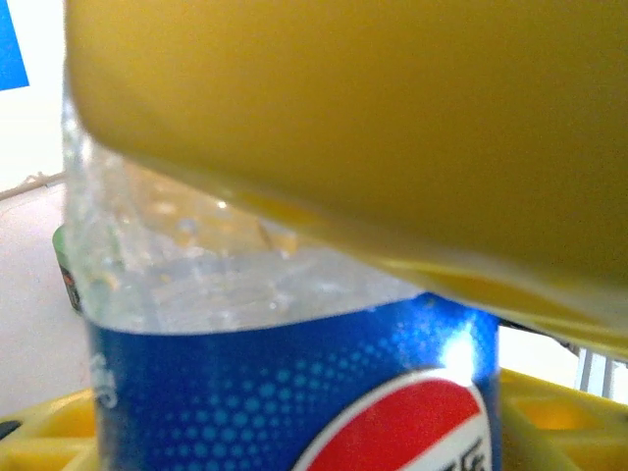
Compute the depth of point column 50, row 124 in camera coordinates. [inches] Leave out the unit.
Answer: 20.0
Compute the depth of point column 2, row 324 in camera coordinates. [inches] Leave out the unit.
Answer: 15.4
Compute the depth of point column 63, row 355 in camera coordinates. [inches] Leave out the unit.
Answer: 15.2
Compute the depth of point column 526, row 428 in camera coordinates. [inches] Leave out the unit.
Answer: 2.4
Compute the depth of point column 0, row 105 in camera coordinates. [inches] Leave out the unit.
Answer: 17.7
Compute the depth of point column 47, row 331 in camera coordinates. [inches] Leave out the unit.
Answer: 15.6
